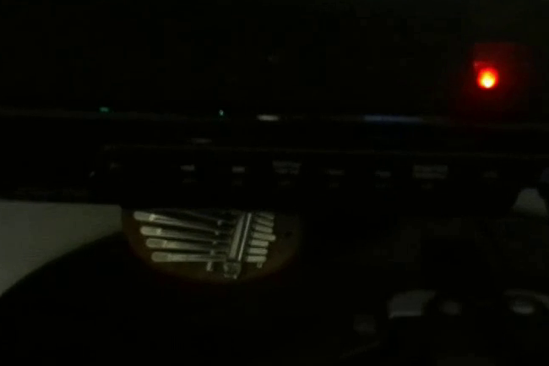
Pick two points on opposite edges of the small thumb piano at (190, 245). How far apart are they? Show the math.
True size ≈ 6.5 cm
Edges: (130, 244), (297, 247)
Size in pixels = √((297 - 130)² + (247 - 244)²) = 167 px
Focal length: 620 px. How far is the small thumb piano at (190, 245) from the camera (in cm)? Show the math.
Depth = focal length × true size / size in pixels = 620 × 6.5 / 167 = 24.1 cm
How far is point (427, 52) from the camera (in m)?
0.169
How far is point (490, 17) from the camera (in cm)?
17.5
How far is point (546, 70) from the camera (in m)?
0.169
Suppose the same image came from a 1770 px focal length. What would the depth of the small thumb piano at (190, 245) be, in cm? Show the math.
Depth = focal length × true size / size in pixels = 1770 × 6.5 / 167 = 68.9 cm
